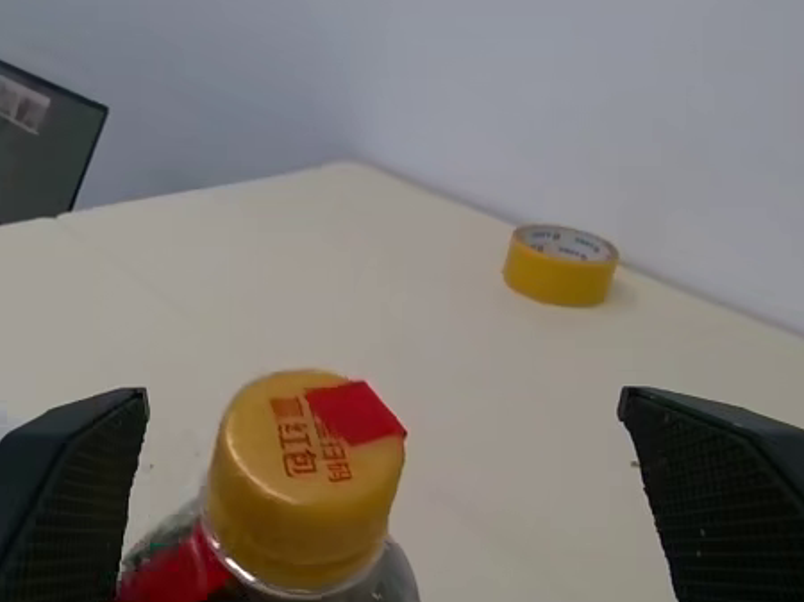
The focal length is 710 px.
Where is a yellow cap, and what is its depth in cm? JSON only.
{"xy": [299, 502], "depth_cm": 9.2}
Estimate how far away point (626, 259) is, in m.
0.631
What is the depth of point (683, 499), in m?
0.089
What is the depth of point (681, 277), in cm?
60.1
